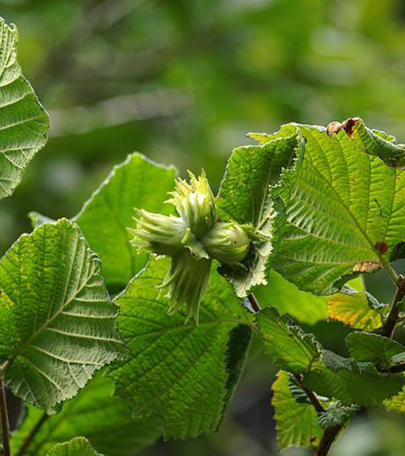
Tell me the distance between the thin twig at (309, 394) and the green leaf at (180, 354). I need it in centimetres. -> 5.4 cm
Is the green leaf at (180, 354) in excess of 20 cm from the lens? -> yes
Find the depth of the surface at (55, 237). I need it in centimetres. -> 49.7 cm
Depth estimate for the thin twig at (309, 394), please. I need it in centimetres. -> 52.2 cm
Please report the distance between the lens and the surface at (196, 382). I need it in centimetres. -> 53.4 cm
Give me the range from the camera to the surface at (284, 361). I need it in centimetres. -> 50.5 cm
